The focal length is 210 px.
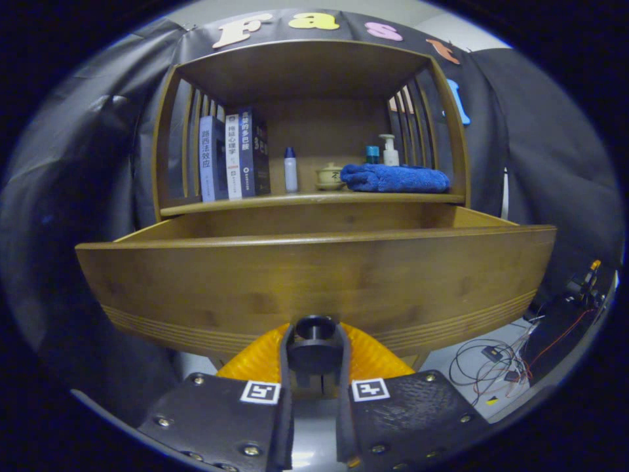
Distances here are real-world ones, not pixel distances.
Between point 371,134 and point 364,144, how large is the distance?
49 mm

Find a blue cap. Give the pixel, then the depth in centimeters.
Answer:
(289, 153), 53.7 centimeters

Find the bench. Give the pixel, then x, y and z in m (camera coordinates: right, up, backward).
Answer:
[310,200], at (-0.005, 0.060, -0.307)

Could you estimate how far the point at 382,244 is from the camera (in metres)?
0.13

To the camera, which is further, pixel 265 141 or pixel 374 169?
pixel 265 141

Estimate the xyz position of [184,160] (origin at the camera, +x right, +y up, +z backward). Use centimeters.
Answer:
(-27.9, 19.1, -37.5)

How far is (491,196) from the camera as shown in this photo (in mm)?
713

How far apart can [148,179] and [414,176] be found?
76.1 centimetres

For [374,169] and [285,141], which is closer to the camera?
[374,169]

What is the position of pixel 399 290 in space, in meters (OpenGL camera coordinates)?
(0.059, -0.043, -0.137)

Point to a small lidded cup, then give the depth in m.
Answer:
[329,177], 0.531 m

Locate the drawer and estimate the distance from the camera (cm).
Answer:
[317, 275], 13.3 cm

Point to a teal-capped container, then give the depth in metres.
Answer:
(373,154), 0.544 metres

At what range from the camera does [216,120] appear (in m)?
0.43

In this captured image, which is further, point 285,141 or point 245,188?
point 285,141

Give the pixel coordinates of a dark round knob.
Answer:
(314,340)

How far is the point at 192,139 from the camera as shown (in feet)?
1.33

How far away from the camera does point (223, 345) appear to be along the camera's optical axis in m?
0.15

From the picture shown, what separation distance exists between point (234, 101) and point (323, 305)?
0.72 meters

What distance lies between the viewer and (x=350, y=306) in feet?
0.46

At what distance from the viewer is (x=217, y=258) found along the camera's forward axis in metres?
0.13

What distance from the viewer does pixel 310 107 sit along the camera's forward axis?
0.58 m

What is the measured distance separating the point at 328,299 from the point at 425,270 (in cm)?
7.1
